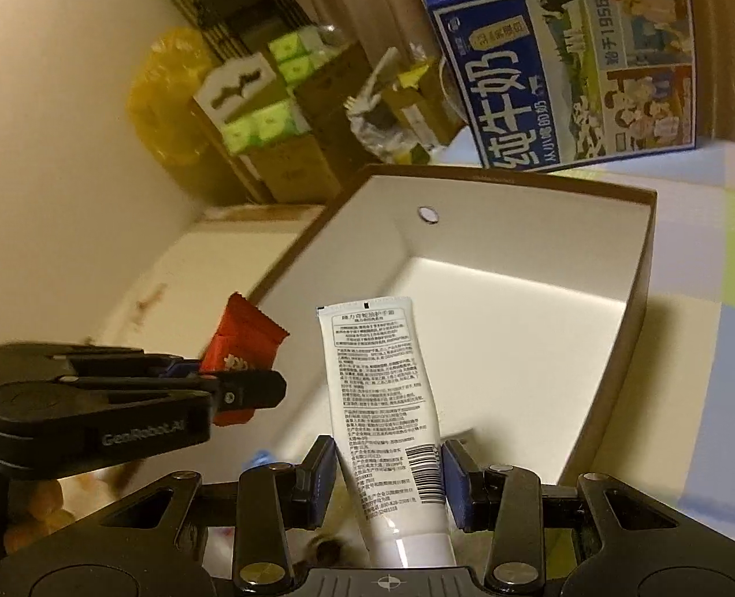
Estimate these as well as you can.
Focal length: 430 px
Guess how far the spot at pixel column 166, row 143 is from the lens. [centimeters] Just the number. 127.4
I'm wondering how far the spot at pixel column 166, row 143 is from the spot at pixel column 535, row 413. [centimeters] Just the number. 141.2
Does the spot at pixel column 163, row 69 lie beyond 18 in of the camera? yes
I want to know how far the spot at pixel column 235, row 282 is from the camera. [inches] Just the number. 44.3
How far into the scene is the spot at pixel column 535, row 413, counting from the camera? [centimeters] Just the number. 28.0
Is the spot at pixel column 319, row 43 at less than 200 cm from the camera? yes
